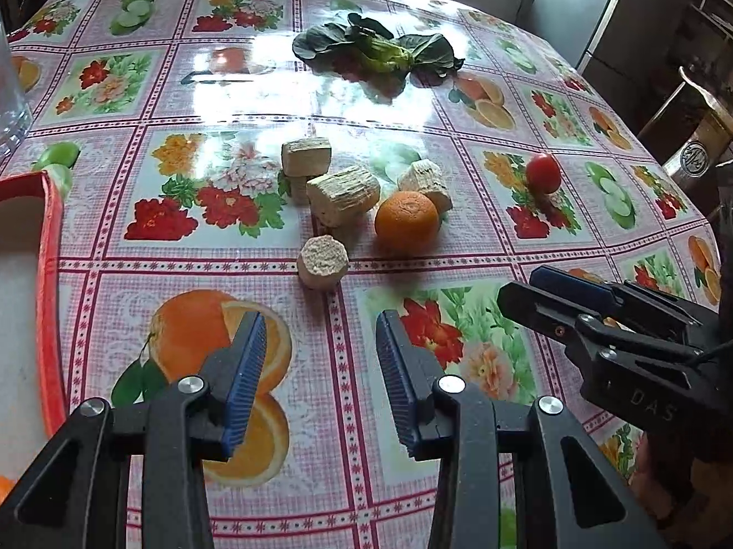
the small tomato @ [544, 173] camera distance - 23.1 cm
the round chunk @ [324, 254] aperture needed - 2.3 cm
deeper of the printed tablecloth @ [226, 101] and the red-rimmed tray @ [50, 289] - the printed tablecloth
